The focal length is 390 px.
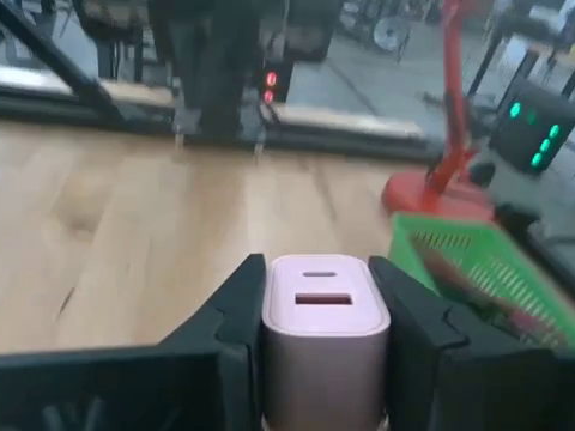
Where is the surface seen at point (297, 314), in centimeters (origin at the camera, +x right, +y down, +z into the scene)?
(0.2, 2.0, 7.8)

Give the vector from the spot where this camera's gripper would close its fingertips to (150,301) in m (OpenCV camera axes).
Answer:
(-0.118, 0.048, 0.195)

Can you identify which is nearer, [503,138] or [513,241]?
[513,241]

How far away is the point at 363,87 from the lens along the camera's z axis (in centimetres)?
350.4

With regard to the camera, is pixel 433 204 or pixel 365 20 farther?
pixel 365 20

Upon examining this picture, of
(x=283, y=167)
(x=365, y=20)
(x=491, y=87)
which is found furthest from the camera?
(x=365, y=20)

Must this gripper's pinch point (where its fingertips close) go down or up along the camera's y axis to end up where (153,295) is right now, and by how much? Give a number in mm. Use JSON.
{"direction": "down", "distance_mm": 45}

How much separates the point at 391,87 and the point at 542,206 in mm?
1706

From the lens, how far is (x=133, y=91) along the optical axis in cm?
62.2

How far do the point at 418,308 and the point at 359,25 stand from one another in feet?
16.777

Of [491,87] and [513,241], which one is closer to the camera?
[513,241]

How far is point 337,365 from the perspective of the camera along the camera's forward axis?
2.90 inches

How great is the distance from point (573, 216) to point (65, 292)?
3.132m

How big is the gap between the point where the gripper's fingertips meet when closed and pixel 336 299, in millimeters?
22

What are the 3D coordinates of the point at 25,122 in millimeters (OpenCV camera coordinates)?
(-330, -117, 489)

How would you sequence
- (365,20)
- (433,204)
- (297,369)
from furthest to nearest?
(365,20) → (433,204) → (297,369)

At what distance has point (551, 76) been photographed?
3.278 metres

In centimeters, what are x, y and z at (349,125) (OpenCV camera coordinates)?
(10.8, -15.8, 68.4)

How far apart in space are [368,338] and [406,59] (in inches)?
194.55

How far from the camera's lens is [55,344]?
25.8cm

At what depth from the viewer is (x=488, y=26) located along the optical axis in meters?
3.708

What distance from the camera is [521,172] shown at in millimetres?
3077

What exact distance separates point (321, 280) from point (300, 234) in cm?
32.5

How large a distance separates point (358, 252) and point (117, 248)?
23.3cm

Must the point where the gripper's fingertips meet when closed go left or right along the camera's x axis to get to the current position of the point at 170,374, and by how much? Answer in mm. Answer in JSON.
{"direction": "left", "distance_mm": 21}

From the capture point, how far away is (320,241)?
0.411 metres

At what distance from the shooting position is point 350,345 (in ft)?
0.239
